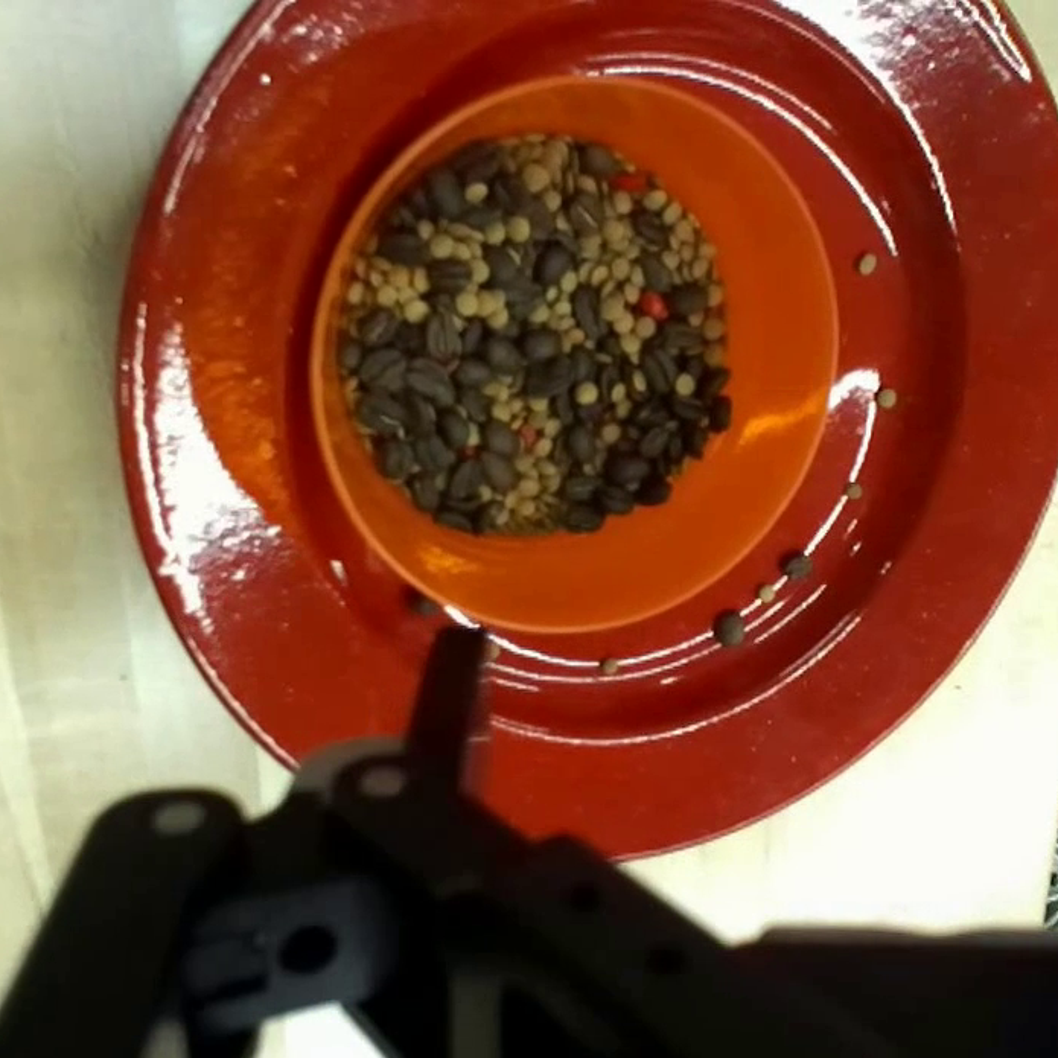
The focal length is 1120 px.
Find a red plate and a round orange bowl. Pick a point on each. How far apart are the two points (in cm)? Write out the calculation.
Red plate: pixel (894, 101), depth ≈ 27.0 cm
Round orange bowl: pixel (536, 583), depth ≈ 27.4 cm
Difference in the image plane ≈ 14.6 cm
Depth difference = 27.4 − 27.0 = 0.4 cm
Straight-line distance = √(difference in the image plane² + depth difference²) = √(14.6² + 0.4²) = 14.6 cm
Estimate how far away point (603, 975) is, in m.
0.08
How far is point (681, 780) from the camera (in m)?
0.31
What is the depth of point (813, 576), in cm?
31.3
